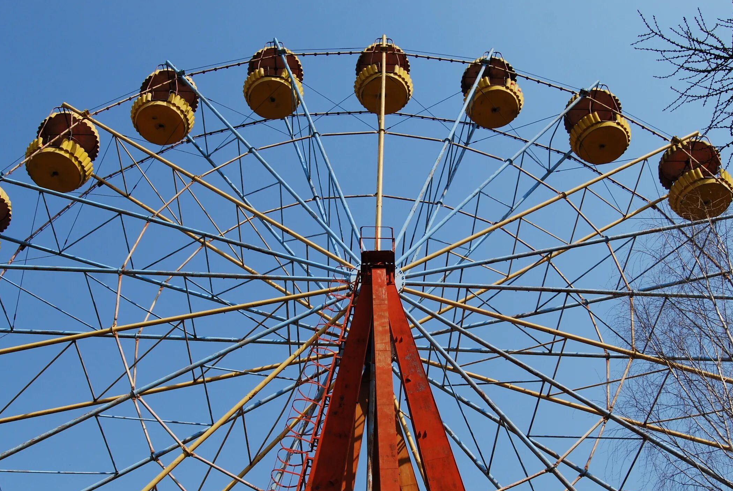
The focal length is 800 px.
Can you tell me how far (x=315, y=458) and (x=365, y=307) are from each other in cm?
226

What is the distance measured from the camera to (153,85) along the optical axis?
17310 mm

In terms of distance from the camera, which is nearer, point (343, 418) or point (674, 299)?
point (343, 418)

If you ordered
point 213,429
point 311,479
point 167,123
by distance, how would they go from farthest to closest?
1. point 167,123
2. point 213,429
3. point 311,479

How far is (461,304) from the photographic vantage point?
12886 mm

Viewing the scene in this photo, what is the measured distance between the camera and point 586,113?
1773cm

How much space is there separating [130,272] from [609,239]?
8.46 meters

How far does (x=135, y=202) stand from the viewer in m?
15.9

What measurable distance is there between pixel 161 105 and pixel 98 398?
6.57 meters

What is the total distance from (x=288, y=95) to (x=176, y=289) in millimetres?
5469

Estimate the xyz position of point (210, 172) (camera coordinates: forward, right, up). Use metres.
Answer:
(16.73, -3.25, 1.51)

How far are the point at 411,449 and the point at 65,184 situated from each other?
8.63 metres

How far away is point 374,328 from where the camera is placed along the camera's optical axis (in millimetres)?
10706

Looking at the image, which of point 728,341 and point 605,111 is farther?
point 605,111

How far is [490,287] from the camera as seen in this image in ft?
43.7

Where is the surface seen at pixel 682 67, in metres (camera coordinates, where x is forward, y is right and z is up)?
(4.18, 1.64, 0.92)

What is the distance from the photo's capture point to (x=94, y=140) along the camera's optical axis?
654 inches

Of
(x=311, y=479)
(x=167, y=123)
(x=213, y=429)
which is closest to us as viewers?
(x=311, y=479)

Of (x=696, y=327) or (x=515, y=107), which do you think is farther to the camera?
(x=515, y=107)

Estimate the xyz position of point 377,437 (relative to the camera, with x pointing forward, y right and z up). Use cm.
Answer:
(957, 13, -232)

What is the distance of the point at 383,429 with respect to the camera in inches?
376

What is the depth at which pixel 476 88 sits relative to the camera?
57.8 ft

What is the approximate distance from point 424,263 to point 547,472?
4.46 m
